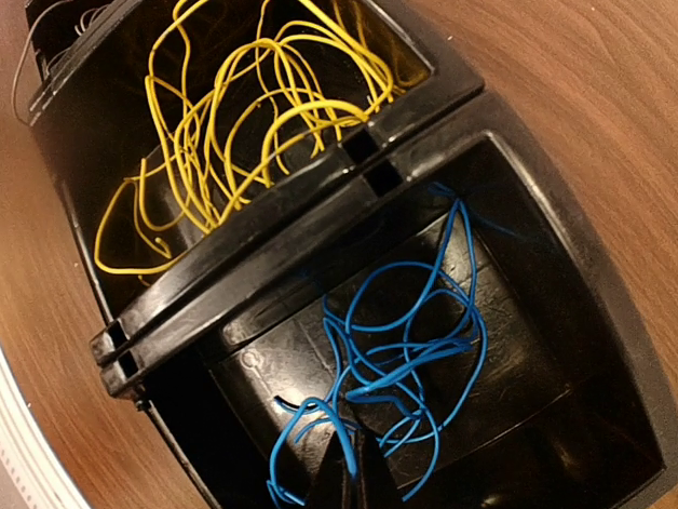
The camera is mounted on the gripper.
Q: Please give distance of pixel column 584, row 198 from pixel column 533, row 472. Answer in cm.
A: Approximately 12 centimeters.
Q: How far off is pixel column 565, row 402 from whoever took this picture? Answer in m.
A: 0.13 meters.
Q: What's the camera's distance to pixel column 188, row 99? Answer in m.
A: Estimated at 0.16 meters.
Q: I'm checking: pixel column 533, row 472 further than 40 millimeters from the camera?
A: yep
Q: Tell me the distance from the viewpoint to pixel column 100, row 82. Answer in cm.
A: Roughly 12 centimeters.
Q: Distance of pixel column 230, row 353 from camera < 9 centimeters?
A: nope
